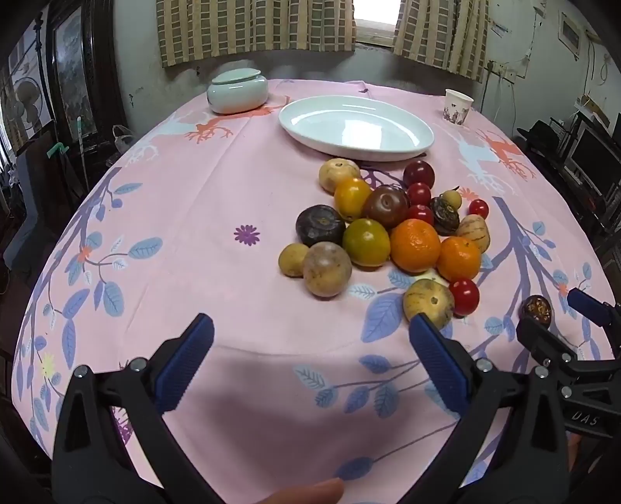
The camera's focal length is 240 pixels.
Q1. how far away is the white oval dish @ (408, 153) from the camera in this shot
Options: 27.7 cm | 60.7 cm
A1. 27.7 cm

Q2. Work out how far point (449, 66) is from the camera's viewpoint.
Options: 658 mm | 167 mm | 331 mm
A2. 658 mm

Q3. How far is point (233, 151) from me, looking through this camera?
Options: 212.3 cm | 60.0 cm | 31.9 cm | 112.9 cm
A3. 31.9 cm

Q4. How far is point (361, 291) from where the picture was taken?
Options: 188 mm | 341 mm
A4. 188 mm

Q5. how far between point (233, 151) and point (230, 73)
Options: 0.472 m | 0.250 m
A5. 0.250 m

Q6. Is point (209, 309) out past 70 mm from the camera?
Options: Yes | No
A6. Yes

